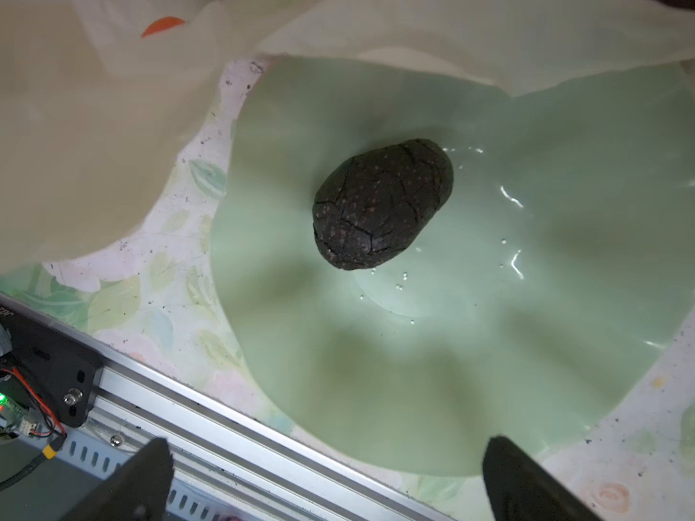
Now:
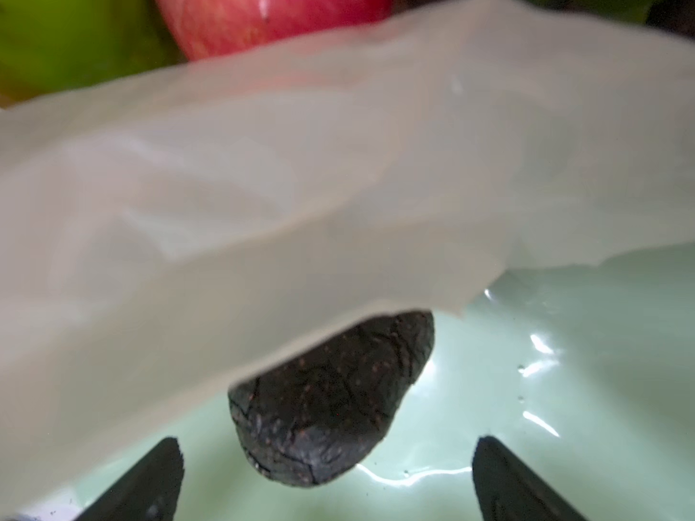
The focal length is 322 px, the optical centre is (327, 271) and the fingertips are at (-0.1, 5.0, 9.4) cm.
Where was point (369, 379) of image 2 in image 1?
[416, 183]
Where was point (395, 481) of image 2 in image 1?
[403, 327]
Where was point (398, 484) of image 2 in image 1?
[405, 329]
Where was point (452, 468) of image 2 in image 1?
[447, 316]
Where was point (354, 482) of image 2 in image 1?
[374, 323]
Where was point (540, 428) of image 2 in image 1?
[513, 272]
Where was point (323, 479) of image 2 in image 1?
[376, 250]
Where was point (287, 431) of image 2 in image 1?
[362, 208]
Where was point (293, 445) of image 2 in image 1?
[364, 218]
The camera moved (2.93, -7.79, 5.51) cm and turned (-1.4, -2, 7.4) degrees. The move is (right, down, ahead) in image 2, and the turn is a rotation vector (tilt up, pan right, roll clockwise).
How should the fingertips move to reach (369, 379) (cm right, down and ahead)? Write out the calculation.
Same point in image 1: (416, 183)
Lens distortion: small
Without the rotation = (416, 183) rotated by (1.4, 2, -7.4) degrees = (416, 162)
Shift in y = 162 - 379 = -217 px
Pixels from centre = 162 - 271 = -109 px
Depth = (focal length * move down - pixels from centre * move ahead) / shift = (322 * (-7.79) - (-109) * 5.51) / (-217) = (-2508.38 - (-600.59)) / (-217) = -1907.79 / (-217) = 8.8 cm
Right of the camera: about 1.1 cm
Down from the camera: about 2.8 cm
From the fingertips = (right, down, depth) - fingertips = (1.1, 2.8, 8.8) - (-0.1, 5.0, 9.4) = (1.2, -2.2, -0.6) cm
Between the fingers? no
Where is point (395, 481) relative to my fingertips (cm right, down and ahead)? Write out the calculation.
Same point in image 1: (403, 327)
Lens distortion: small
Without the rotation = (403, 327) rotated by (1.4, 2, -7.4) degrees = (421, 308)
Shift in y = 308 - 481 = -173 px
Pixels from centre = 308 - 271 = 37 px
Depth = (focal length * move down - pixels from centre * move ahead) / shift = (322 * (-7.79) - 37 * 5.51) / (-173) = (-2508.38 - 203.87) / (-173) = -2712.25 / (-173) = 15.7 cm
Right of the camera: about 3.3 cm
Down from the camera: about 9.6 cm
From the fingertips = (right, down, depth) - fingertips = (3.3, 9.6, 15.7) - (-0.1, 5.0, 9.4) = (3.4, 4.6, 6.3) cm
Between the fingers? no
